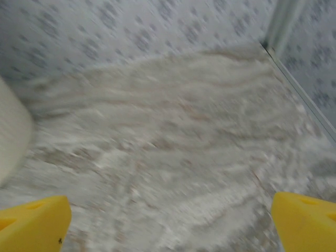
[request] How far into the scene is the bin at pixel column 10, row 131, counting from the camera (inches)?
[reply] I'd estimate 12.0 in.
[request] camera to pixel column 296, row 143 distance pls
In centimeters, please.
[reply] It's about 32.5 cm away.
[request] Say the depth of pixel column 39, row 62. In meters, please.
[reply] Approximately 0.450 m.
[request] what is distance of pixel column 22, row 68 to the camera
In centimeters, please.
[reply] Depth: 45.4 cm.
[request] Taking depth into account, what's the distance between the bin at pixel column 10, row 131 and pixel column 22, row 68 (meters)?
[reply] That's roughly 0.223 m.
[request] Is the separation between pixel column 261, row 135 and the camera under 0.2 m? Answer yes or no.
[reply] No
